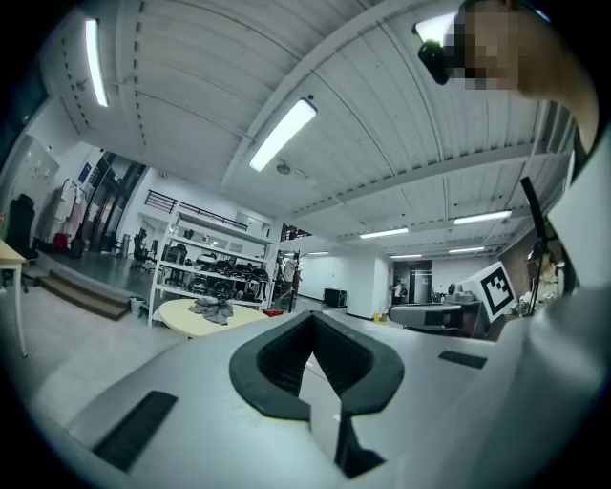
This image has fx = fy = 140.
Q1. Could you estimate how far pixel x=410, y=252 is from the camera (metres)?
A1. 4.677m.

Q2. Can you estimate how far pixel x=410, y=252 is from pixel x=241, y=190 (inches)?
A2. 228.6in.

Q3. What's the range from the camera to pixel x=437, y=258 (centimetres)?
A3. 464.3cm.

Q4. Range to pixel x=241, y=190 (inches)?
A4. 114.8in.

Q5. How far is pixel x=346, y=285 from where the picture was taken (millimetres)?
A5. 5379mm.

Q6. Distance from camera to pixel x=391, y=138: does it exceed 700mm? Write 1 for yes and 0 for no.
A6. 1

